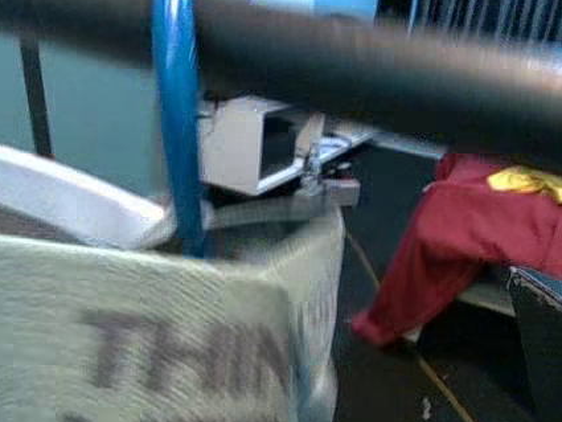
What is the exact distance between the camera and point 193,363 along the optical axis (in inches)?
3.53

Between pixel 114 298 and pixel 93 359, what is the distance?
0.01m

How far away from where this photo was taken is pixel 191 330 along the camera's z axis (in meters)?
0.09

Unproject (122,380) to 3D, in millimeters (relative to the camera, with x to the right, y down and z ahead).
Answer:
(-26, 28, 90)

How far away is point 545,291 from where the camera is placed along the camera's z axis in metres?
0.09

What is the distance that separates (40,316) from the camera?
80mm

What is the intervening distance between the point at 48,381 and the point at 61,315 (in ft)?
0.05

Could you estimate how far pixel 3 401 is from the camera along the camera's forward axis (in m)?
0.09

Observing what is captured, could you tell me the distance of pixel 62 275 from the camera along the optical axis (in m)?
0.08

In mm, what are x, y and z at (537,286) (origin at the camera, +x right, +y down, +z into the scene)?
(47, 14, 95)

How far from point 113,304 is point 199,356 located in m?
0.02

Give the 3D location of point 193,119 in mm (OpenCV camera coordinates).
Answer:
(-19, -20, 119)

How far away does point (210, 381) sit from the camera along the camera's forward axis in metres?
0.09

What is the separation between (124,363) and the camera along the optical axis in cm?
8.9

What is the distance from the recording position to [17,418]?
9.2 cm
